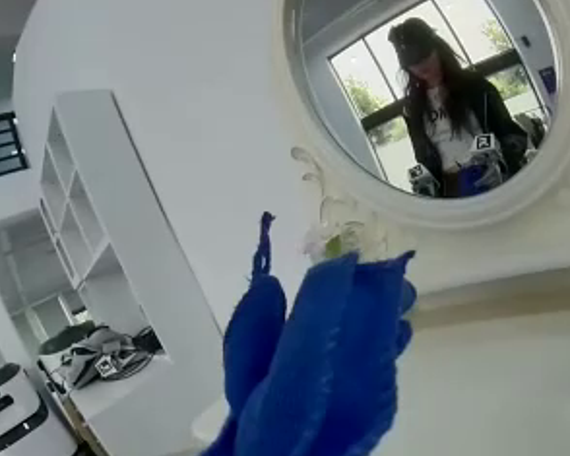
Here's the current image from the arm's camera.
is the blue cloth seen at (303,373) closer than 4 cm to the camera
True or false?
False.
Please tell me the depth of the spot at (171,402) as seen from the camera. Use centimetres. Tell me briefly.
The camera is 87 cm from the spot at (171,402).
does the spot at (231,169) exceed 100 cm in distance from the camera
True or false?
False.
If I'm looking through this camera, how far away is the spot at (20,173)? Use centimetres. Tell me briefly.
248 cm from the camera.
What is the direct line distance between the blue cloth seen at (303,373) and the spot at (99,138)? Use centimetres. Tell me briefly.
Close to 128 cm.
